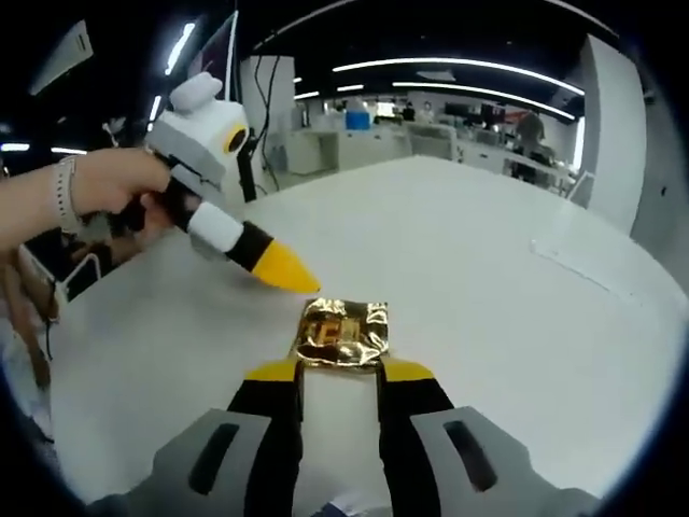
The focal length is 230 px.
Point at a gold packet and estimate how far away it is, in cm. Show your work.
Location: (342, 334)
Edges: (299, 330), (387, 337)
Apparent size = √((387 − 299)² + (337 − 330)²) = 88 px
Real size ≈ 5.7 cm
Distance from the camera = focal length × real size ÷ apparent size = 230 × 5.7 ÷ 88 = 14.9 cm
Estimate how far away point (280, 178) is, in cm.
342.1
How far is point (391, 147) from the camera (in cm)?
210.2
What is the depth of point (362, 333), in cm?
14.1
